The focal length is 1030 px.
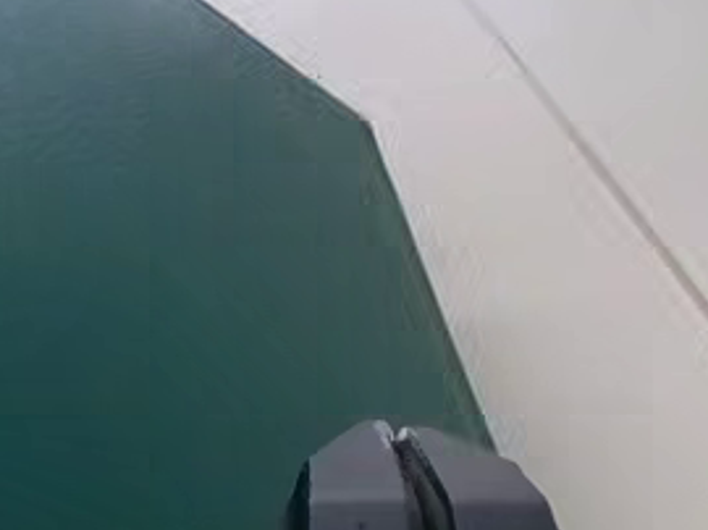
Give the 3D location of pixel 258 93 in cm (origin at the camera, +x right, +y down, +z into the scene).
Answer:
(-2.6, -4.4, 27.5)

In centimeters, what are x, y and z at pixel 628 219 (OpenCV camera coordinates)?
(10.1, -1.6, 38.7)

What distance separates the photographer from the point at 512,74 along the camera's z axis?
47.3 centimetres

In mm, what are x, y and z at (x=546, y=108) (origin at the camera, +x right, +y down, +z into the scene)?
(81, -65, 448)

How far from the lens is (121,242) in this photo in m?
0.170

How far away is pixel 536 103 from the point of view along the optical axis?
0.452m

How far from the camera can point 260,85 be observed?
0.282 m

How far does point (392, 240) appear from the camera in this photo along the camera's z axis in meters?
0.278

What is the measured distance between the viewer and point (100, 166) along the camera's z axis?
0.600 ft

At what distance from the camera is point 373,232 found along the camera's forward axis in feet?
0.890

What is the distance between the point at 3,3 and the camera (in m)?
0.194

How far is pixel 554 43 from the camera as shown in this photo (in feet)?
1.604
